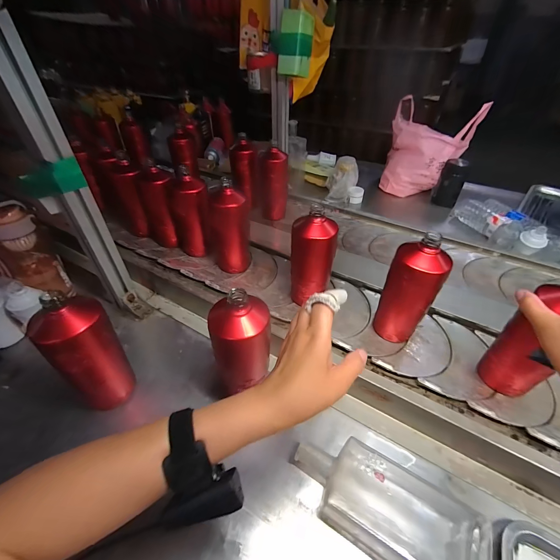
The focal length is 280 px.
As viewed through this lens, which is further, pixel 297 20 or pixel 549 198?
pixel 549 198

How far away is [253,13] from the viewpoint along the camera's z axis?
2.750 feet

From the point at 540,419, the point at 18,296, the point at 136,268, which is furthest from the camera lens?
the point at 136,268

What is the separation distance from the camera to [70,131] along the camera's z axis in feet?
2.52

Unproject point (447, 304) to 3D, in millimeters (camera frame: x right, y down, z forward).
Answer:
(376, 54, 632)

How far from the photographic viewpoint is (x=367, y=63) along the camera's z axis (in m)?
1.55

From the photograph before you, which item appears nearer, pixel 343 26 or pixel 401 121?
pixel 401 121

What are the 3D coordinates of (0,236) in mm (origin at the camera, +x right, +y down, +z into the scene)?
(-500, -77, 505)

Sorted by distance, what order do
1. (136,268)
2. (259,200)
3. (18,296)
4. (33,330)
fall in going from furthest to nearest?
(259,200)
(136,268)
(18,296)
(33,330)

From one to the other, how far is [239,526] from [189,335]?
1.060 feet

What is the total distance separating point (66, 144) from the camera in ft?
1.40

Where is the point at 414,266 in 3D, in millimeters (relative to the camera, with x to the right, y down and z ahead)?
(205, -21, 428)

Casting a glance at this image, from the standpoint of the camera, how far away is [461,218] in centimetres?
90.3

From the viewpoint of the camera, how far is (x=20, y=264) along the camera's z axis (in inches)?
22.21

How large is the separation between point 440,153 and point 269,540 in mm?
1085

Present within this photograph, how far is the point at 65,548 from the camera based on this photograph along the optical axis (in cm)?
21.2

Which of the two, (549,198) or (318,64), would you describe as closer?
(318,64)

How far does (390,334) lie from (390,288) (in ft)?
0.32

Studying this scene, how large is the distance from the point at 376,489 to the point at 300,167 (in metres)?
1.00

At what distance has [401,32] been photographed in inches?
55.72

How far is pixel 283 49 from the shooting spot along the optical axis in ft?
2.55

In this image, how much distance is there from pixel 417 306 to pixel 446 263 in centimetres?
8.9

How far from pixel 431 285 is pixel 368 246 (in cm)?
34.3
